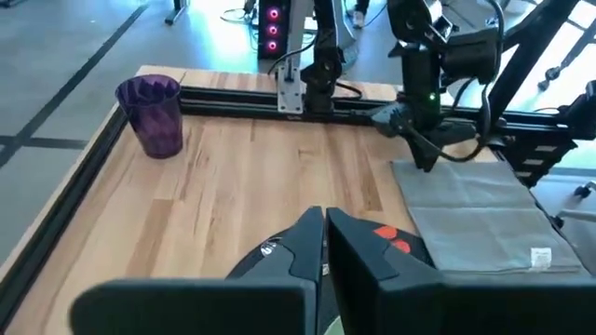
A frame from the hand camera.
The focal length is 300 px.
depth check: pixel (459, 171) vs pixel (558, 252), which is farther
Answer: pixel (459, 171)
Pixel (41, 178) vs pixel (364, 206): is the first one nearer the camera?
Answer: no
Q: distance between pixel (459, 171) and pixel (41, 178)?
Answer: 152.9 cm
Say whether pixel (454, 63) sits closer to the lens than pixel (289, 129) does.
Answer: yes
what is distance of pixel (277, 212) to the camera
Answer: 43.7 cm
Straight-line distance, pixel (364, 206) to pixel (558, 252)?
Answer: 30.3 cm
